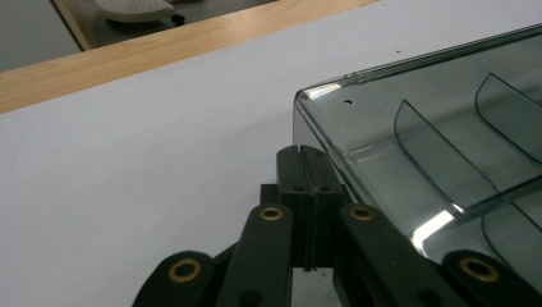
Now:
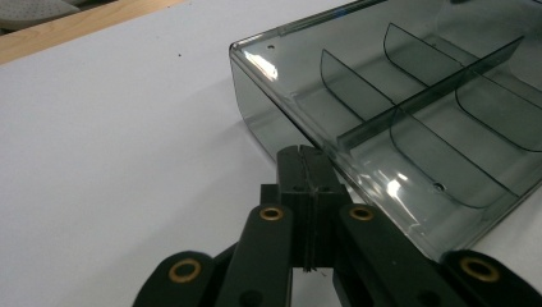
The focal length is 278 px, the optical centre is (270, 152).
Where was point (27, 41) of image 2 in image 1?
[225, 27]
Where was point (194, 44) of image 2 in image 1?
[407, 42]
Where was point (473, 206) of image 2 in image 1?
out of view
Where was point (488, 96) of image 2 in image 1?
out of view
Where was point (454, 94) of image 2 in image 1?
out of view
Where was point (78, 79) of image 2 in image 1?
[309, 63]
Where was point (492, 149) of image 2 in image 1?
out of view
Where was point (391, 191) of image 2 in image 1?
out of view
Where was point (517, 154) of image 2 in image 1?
out of view
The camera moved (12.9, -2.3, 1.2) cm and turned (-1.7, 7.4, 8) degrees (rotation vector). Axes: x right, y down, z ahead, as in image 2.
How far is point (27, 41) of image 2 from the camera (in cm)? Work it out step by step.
In image 1: (225, 27)
Lens distortion: small
Without the rotation = (225, 27) rotated by (1.7, -7.4, -8) degrees = (168, 23)
Parallax in x = 168 - 27 = 141 px
Pixels from centre = 168 - 270 = -102 px
Depth = (focal length · move right - pixels from centre · move ahead) / parallax = (278 · 12.9 - (-102) · 1.2) / 141 = (3586.2 - (-122.4)) / 141 = 3708.6 / 141 = 26.3 cm
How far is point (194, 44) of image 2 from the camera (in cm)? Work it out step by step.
In image 1: (407, 42)
Lens distortion: small
Without the rotation = (407, 42) rotated by (1.7, -7.4, -8) degrees = (350, 23)
Parallax in x = 350 - 194 = 156 px
Pixels from centre = 350 - 270 = 80 px
Depth = (focal length · move right - pixels from centre · move ahead) / parallax = (278 · 12.9 - 80 · 1.2) / 156 = (3586.2 - 96) / 156 = 3490.2 / 156 = 22.4 cm
